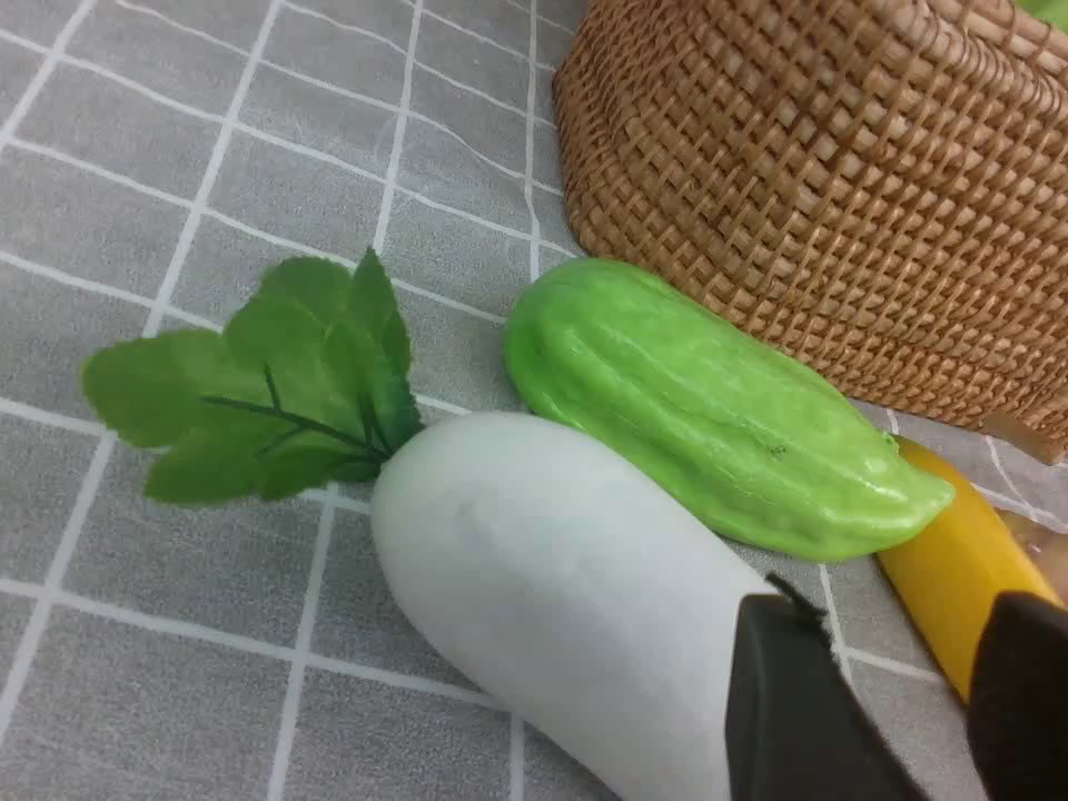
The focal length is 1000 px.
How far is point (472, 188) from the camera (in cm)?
34.6
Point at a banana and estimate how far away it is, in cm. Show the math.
Position in the image: (953, 557)
Opposite edges: (898, 597), (1001, 519)
Size in pixels = sqrt((1001 - 898)^2 + (597 - 519)^2) = 129 px
Physical size ≈ 4.0 cm
Depth = focal length * physical size / size in pixels = 1000 * 4.0 / 129 = 31.0 cm
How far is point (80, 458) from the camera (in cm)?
21.2
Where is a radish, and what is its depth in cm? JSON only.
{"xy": [554, 580], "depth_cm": 19.1}
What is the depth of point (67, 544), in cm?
19.9
